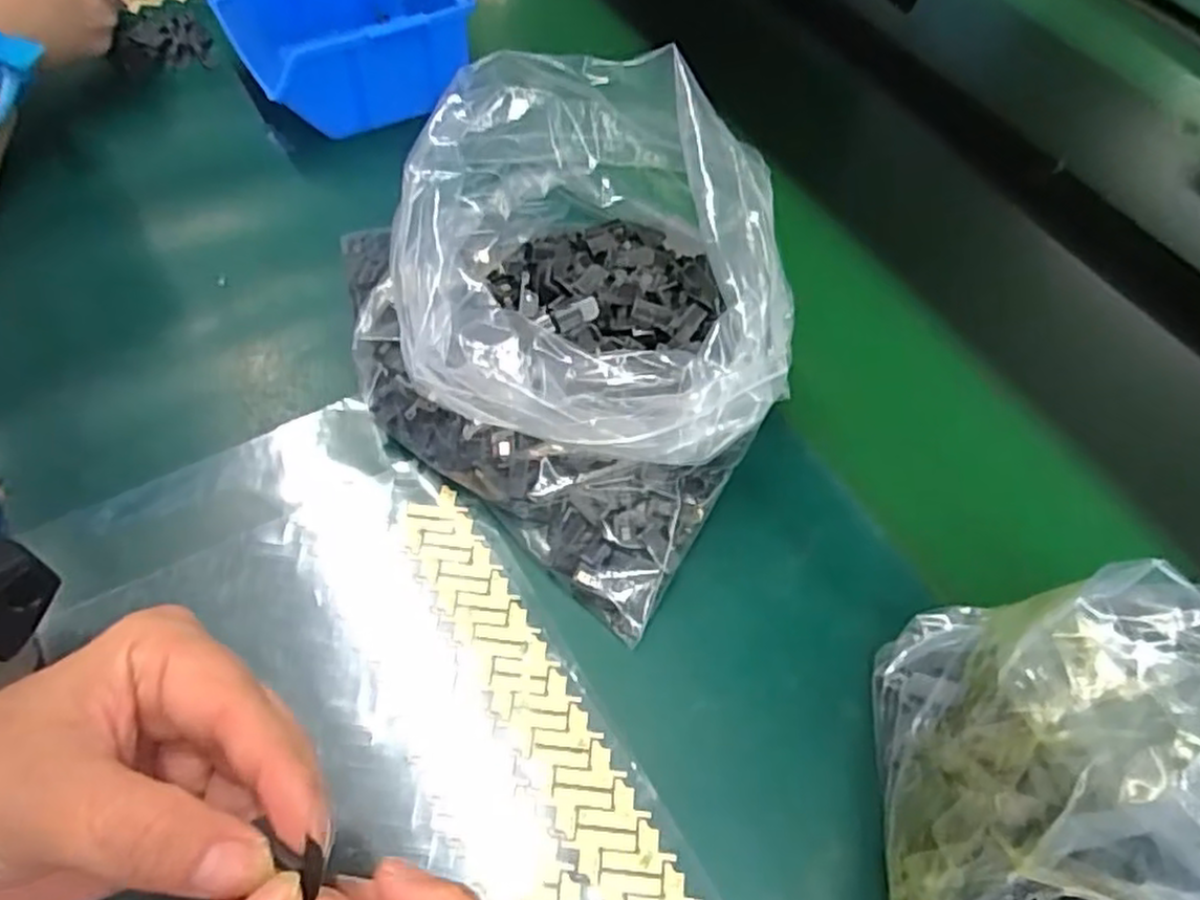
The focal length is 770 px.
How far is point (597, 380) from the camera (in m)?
0.291
